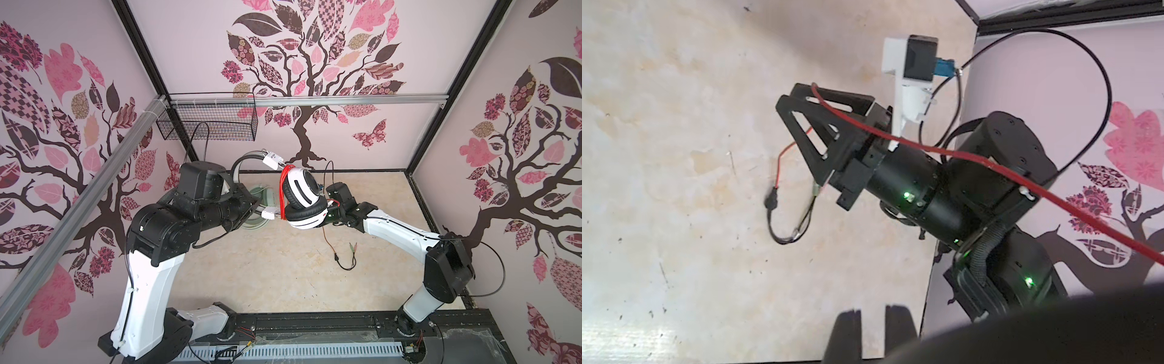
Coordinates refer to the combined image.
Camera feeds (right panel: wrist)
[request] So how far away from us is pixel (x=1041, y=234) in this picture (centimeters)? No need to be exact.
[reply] About 85 cm
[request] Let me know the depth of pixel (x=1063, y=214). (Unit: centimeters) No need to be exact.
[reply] About 83 cm
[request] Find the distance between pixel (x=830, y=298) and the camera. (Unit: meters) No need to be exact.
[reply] About 0.70 m
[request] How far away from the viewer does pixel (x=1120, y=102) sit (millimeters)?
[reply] About 796 mm
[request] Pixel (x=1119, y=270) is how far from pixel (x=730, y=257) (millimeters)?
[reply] About 647 mm
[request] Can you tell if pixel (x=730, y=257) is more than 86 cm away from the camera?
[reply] No
